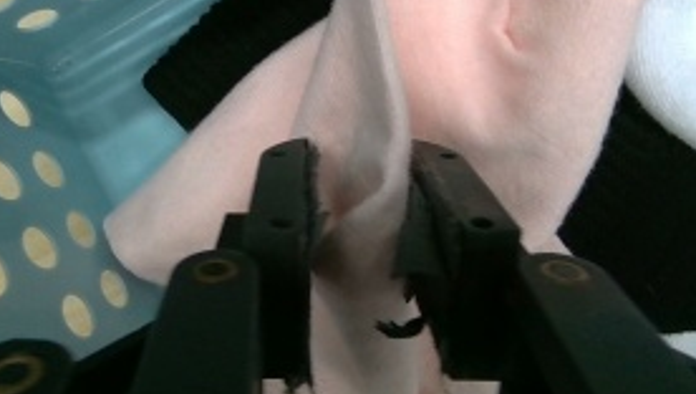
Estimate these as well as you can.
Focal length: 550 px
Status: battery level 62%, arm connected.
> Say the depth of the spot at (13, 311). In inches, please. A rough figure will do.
4
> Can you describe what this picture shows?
A black two-fingered gripper is around a fold of pale pink fabric, with black and white fabric nearby and a blue plastic basket with holes on the left.
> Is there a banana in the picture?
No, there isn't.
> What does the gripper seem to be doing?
It seems to be picking up or placing a piece of pale pink fabric at a laundry basket.
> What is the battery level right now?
The battery level is 62%.
